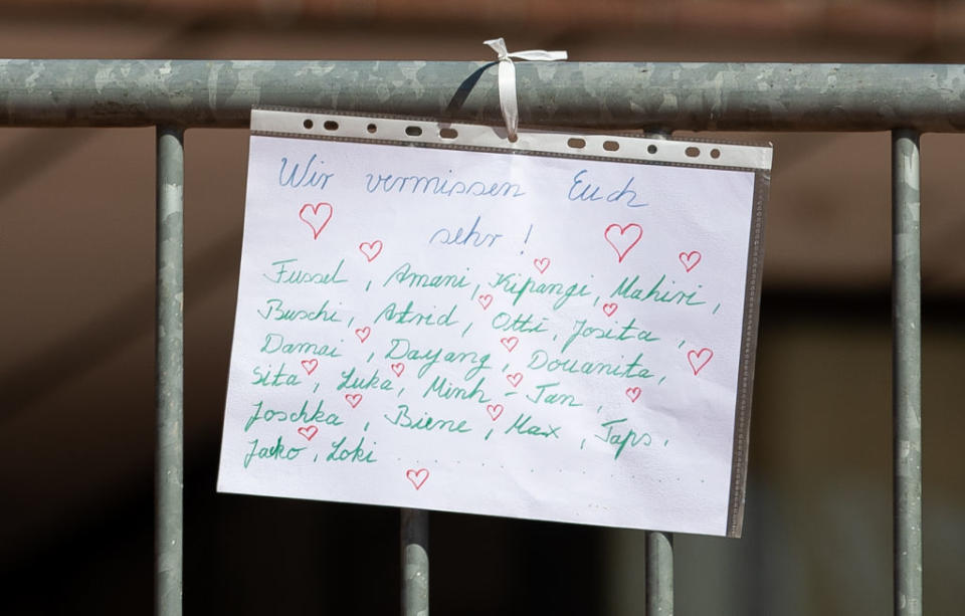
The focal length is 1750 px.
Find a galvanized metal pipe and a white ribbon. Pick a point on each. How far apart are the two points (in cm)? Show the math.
Galvanized metal pipe: pixel (659, 574), depth ≈ 102.5 cm
White ribbon: pixel (511, 78), depth ≈ 101.5 cm
Offset across the image ≈ 30.2 cm
Depth offset = 102.5 − 101.5 = 1.0 cm
Distance = √(offset across the image² + depth offset²) = √(30.2² + 1.0²) = 30.2 cm
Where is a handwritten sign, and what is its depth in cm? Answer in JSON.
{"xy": [496, 323], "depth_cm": 101.6}
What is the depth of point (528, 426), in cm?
101.6
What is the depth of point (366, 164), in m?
1.022
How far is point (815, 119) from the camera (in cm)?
101.5
